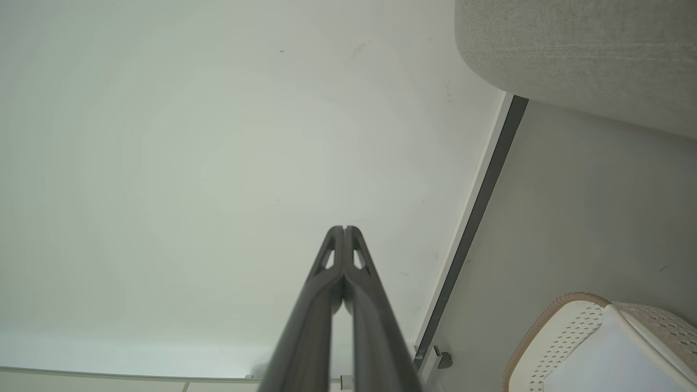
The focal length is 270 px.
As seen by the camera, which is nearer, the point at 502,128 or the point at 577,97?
the point at 577,97

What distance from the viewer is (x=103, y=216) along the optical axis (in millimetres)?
729

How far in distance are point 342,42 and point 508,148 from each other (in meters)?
0.50

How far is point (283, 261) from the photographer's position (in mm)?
850

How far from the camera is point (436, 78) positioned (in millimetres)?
606

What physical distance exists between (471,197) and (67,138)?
1057 millimetres

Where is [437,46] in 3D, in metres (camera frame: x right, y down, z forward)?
(0.197, -0.375, 0.572)

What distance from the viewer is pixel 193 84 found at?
0.58 m

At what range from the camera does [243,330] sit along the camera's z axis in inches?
39.50

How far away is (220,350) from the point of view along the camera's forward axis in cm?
106.1

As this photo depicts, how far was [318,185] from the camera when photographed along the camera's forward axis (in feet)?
2.37

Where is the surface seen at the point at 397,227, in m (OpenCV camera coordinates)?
(0.152, 0.032, 0.811)

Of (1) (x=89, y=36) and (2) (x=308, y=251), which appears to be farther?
(2) (x=308, y=251)

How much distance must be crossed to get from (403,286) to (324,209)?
16.27 inches

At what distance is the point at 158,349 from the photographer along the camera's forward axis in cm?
103.3

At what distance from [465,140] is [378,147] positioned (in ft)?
0.75

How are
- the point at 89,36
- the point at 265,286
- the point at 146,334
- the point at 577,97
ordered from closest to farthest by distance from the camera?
the point at 577,97, the point at 89,36, the point at 265,286, the point at 146,334

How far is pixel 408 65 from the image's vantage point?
0.59 meters

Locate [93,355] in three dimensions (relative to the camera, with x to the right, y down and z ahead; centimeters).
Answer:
(-105.3, 57.5, 103.8)

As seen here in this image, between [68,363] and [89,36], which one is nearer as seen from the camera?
[89,36]

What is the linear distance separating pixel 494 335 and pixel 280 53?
0.89 meters

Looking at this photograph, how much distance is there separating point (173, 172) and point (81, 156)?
228mm

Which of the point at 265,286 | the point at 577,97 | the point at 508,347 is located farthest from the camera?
the point at 265,286
